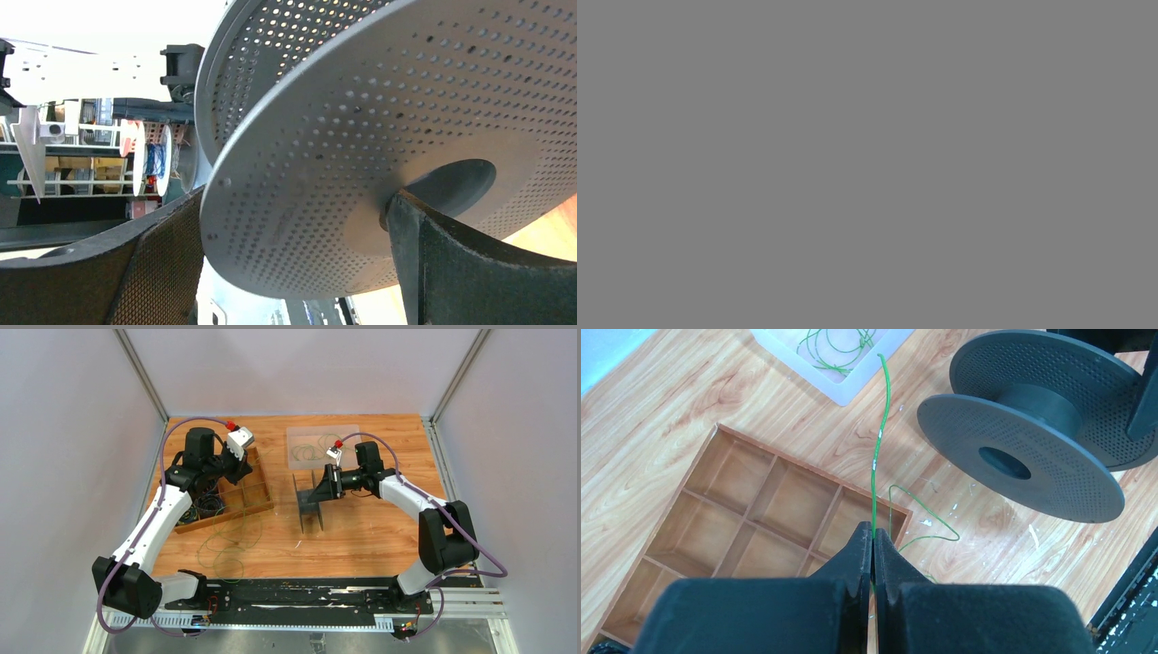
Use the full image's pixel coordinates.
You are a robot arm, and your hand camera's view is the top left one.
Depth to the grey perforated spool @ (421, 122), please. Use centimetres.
approx. 10.0 centimetres
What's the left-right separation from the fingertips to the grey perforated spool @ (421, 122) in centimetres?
3.9 centimetres to the right
